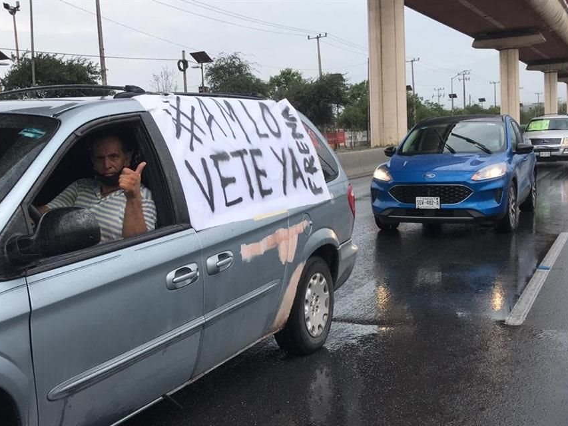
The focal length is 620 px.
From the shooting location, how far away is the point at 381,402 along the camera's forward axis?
12.4 feet

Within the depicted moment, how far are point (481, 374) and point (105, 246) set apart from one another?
2.70 metres

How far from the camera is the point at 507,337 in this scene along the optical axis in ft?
16.0

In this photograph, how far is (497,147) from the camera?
9.46 m

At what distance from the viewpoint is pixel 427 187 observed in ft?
28.4

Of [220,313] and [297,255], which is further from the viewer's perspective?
[297,255]

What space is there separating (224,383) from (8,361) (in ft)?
6.59

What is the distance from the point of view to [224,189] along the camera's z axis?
3483 mm

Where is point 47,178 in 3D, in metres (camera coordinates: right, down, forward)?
(-1.01, -0.15, 2.69)

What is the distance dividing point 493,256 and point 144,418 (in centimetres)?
553

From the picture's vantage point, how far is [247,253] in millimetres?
3553

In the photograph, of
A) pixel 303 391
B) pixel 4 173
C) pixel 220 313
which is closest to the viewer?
pixel 4 173

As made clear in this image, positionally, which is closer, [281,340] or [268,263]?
[268,263]

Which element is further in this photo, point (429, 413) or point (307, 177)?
point (307, 177)

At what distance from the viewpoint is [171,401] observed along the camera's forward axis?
3.84 metres

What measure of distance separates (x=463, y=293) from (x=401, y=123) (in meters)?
23.3

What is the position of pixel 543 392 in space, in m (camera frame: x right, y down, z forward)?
(1.62, 1.12, 3.87)

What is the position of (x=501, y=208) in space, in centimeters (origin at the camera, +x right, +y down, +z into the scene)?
(304, -6, 869)

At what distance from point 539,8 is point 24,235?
37.6 metres

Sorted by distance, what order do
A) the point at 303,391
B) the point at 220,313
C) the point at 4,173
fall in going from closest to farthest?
the point at 4,173 → the point at 220,313 → the point at 303,391

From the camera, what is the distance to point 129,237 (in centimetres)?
302

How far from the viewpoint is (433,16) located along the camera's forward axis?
3796 centimetres

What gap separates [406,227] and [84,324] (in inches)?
324
